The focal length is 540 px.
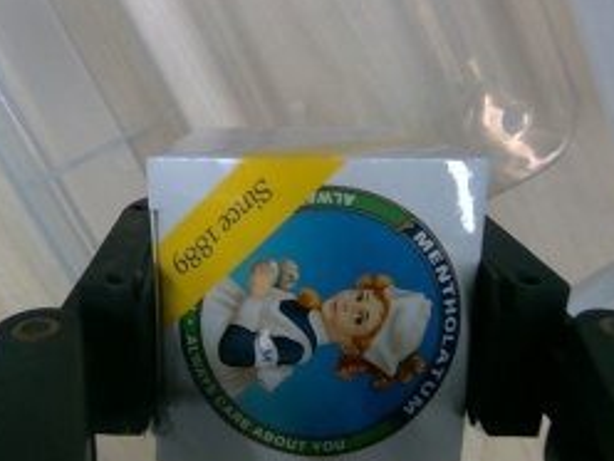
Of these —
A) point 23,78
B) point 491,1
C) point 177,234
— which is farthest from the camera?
point 491,1

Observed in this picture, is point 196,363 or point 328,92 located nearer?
point 196,363

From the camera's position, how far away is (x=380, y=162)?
0.255 ft

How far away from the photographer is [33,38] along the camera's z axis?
0.196 m

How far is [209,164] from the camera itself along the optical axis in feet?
0.248

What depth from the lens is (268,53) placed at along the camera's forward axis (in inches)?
8.33

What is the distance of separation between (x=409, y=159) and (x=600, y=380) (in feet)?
0.116

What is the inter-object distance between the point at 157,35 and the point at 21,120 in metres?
0.065

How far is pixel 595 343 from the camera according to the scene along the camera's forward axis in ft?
0.236

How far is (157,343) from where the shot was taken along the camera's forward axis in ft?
0.266

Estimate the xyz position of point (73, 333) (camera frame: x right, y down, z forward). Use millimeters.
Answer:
(-30, 13, 68)

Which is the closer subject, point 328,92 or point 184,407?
point 184,407

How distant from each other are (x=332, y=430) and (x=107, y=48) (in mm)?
176

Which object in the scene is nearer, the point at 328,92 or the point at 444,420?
the point at 444,420

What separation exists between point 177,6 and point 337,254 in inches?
6.36

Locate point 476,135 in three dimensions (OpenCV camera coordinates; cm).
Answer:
(7.1, -4.1, 23.5)

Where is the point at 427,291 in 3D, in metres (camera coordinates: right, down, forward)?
(0.017, 0.009, 0.083)

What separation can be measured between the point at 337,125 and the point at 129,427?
167mm

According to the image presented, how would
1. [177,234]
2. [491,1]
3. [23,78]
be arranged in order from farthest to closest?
1. [491,1]
2. [23,78]
3. [177,234]

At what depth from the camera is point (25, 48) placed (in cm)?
19.7

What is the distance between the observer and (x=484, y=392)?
83 mm

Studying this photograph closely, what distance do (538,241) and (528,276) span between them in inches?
7.31

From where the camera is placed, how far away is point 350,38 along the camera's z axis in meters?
0.215
